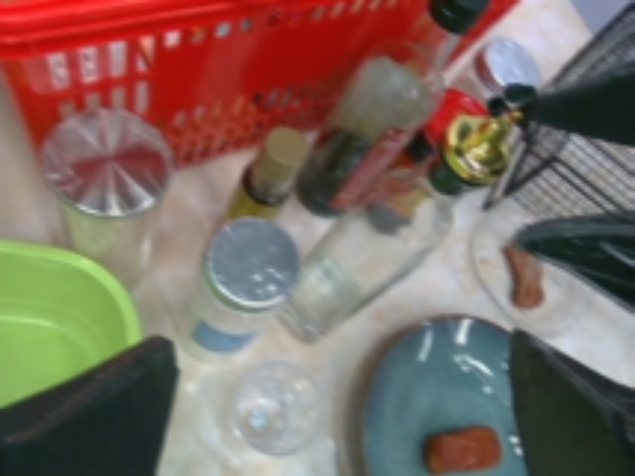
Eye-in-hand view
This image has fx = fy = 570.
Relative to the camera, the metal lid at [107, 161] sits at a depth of 314 mm.
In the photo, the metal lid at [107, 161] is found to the left of the gripper.
